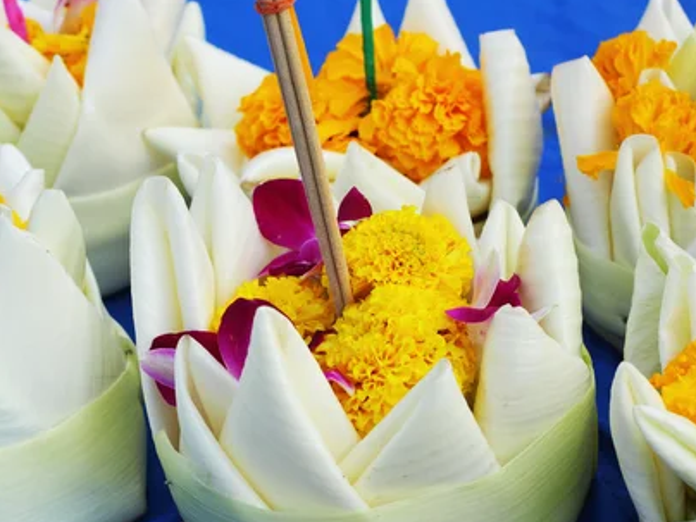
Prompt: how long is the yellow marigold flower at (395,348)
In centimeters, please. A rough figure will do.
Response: 4 cm

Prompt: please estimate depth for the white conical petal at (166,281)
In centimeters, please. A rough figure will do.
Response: 57 cm

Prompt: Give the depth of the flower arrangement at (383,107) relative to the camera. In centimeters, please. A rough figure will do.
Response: 68 cm

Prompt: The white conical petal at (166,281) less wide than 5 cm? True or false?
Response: true

